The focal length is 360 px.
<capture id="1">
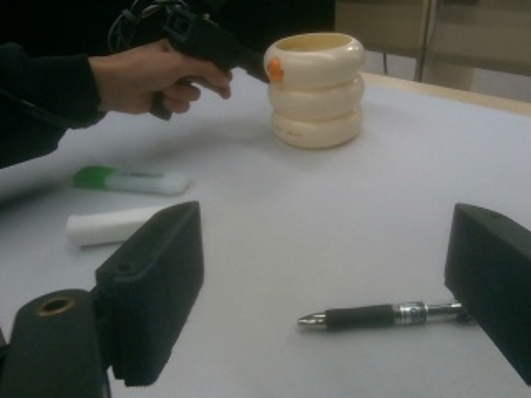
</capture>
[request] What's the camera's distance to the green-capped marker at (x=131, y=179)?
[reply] The distance between the lens and the green-capped marker at (x=131, y=179) is 35.6 cm.
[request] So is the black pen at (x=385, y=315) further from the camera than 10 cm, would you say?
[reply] yes
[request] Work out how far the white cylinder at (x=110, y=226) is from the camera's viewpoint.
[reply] The distance between the lens and the white cylinder at (x=110, y=226) is 28.6 cm.
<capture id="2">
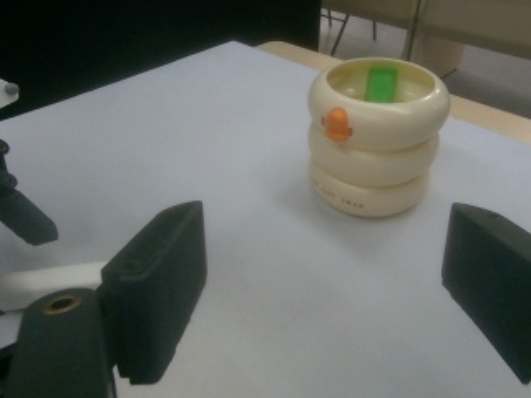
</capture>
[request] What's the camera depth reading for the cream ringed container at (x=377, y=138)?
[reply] The scene depth at the cream ringed container at (x=377, y=138) is 23.5 cm.
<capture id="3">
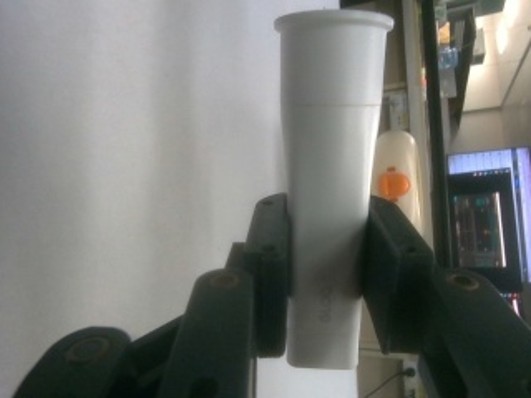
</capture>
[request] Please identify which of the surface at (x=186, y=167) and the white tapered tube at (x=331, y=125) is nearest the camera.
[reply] Between the surface at (x=186, y=167) and the white tapered tube at (x=331, y=125), the lens is nearest to the white tapered tube at (x=331, y=125).
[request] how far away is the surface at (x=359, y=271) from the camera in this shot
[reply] Seen from the camera, the surface at (x=359, y=271) lies at a depth of 8.6 cm.
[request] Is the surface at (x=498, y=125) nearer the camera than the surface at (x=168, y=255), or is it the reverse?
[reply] For the surface at (x=498, y=125) versus the surface at (x=168, y=255), closer to the camera is the surface at (x=168, y=255).
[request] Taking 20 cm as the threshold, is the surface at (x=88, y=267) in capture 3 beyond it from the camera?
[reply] no
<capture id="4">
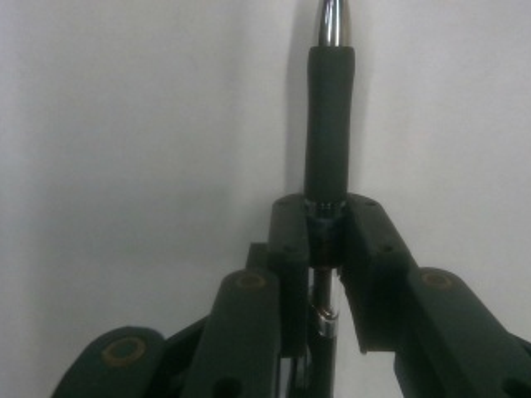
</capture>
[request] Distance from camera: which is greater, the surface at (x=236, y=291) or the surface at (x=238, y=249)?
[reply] Comparing the surface at (x=236, y=291) with the surface at (x=238, y=249), the object at greater depth is the surface at (x=238, y=249).
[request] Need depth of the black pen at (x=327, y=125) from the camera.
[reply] The black pen at (x=327, y=125) has a depth from the camera of 8.4 cm.
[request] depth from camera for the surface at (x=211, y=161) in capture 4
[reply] The camera's distance to the surface at (x=211, y=161) in capture 4 comes out to 11.0 cm.
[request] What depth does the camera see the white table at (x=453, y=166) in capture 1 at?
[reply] The white table at (x=453, y=166) in capture 1 sits 32.7 cm from the camera.
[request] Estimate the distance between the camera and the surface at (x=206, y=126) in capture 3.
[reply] The range from the camera to the surface at (x=206, y=126) in capture 3 is 19.9 cm.
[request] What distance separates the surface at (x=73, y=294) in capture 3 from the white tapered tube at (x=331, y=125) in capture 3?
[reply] Straight-line distance, the surface at (x=73, y=294) in capture 3 to the white tapered tube at (x=331, y=125) in capture 3: 10.2 cm.
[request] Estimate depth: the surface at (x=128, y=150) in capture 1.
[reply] The distance between the lens and the surface at (x=128, y=150) in capture 1 is 43.5 cm.
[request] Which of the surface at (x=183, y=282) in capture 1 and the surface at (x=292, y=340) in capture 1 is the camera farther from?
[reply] Of the surface at (x=183, y=282) in capture 1 and the surface at (x=292, y=340) in capture 1, the more remote from the camera is the surface at (x=292, y=340) in capture 1.
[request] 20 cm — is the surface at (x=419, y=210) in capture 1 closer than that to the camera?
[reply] no
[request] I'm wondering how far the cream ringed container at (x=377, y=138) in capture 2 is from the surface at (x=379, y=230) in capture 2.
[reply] The direct distance between the surface at (x=379, y=230) in capture 2 and the cream ringed container at (x=377, y=138) in capture 2 works out to 8.1 cm.
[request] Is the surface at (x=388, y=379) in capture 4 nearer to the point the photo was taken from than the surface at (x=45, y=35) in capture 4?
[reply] no
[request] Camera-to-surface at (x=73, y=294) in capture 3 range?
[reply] The scene depth at the surface at (x=73, y=294) in capture 3 is 12.4 cm.
